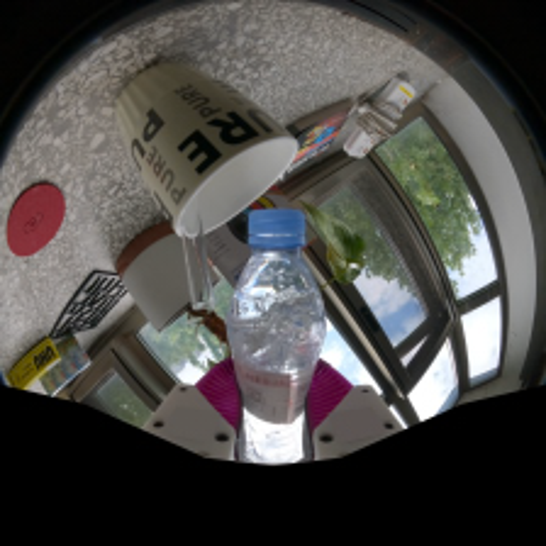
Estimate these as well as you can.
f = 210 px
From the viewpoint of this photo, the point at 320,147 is 0.514 metres away.
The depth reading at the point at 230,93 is 0.079 metres.
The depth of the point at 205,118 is 0.073 metres.
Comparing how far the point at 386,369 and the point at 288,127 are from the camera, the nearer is the point at 288,127.
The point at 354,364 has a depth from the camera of 0.824 metres.
